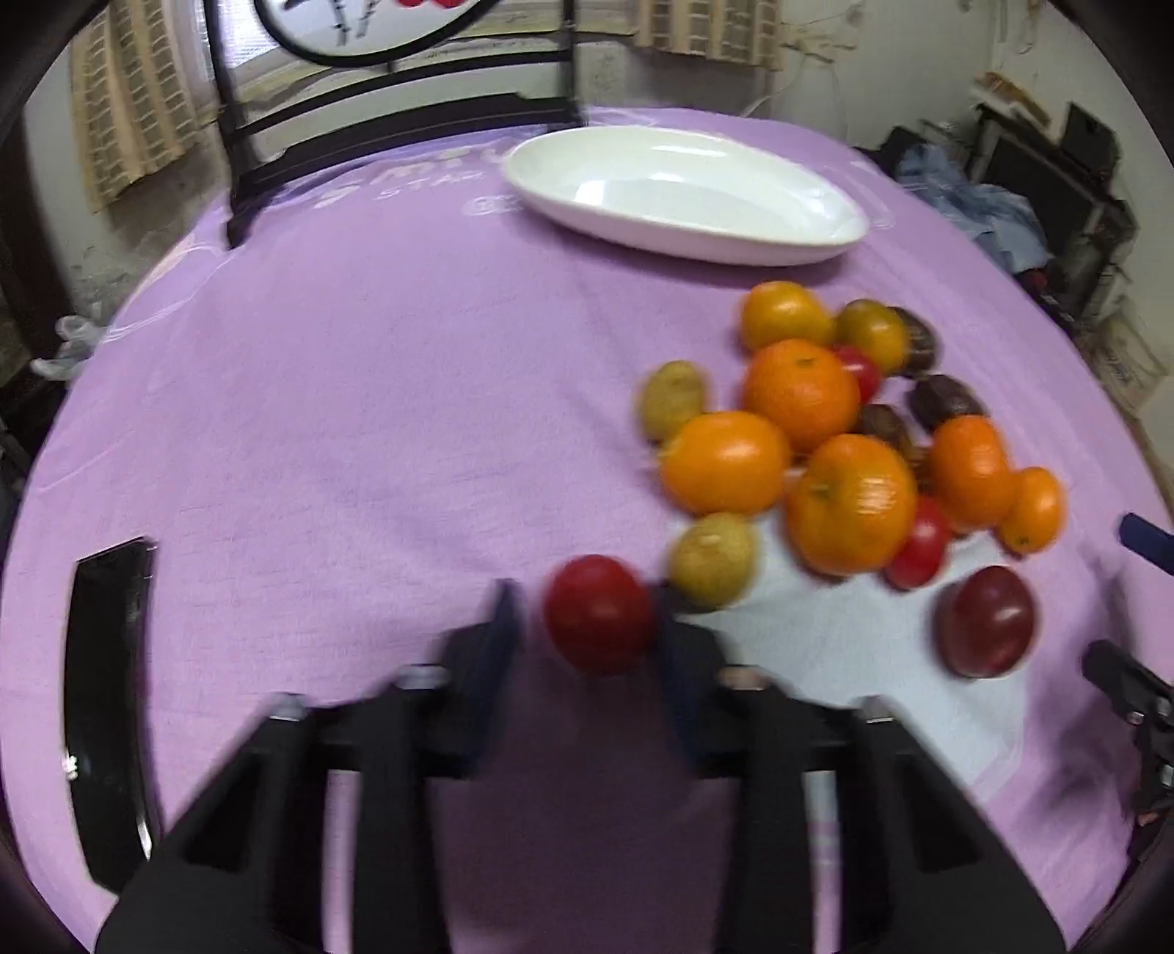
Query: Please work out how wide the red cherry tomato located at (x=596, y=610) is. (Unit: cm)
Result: Around 2.9 centimeters.
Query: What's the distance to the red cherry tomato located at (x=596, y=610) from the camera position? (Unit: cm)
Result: Around 10.1 centimeters.
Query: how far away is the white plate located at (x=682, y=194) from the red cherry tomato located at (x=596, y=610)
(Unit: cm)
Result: Around 31.6 centimeters.
